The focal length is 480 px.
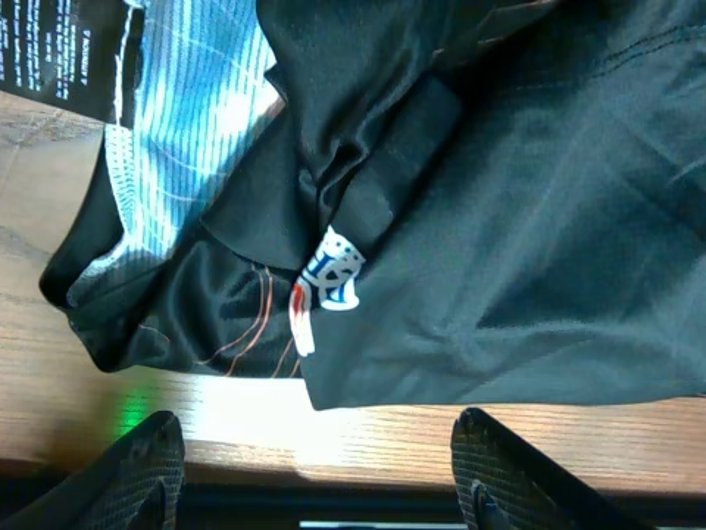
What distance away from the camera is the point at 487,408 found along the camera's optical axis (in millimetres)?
250

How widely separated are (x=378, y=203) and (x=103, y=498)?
0.109m

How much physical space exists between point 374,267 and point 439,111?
51 mm

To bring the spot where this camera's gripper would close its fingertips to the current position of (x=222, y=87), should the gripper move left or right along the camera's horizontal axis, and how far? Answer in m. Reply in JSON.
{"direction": "left", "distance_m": 0.028}

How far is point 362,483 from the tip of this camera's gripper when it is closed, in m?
0.209

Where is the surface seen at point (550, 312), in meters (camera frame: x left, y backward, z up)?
(-0.071, -0.179, -0.017)

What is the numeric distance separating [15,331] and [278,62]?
14.4 cm

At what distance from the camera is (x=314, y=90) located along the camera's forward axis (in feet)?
0.422

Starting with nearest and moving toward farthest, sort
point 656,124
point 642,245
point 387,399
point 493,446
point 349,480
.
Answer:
point 493,446
point 656,124
point 642,245
point 387,399
point 349,480

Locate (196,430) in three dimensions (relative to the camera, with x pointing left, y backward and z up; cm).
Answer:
(7.7, -22.7, -8.1)

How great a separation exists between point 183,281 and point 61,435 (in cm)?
12.3

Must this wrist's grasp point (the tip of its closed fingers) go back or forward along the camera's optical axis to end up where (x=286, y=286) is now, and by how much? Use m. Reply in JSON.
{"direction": "forward", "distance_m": 0.068}

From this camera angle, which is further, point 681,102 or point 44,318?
point 44,318

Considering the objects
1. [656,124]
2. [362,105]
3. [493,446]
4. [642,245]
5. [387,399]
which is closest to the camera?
[493,446]

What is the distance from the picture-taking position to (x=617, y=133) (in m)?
0.152

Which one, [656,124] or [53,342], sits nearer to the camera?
[656,124]

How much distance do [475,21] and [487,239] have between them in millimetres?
64

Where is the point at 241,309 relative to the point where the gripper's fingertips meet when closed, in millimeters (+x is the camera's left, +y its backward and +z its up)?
(32, -73, 18)

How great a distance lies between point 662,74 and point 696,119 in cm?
2.3

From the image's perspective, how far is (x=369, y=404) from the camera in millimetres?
210

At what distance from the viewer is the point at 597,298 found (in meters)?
0.179

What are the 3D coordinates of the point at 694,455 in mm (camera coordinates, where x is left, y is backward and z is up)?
(-213, -312, -119)

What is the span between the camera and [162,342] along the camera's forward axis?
0.173m

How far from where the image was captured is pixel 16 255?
0.499ft

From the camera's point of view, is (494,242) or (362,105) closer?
(362,105)

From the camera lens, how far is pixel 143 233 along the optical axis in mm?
151

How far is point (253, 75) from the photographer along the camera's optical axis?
5.03 inches
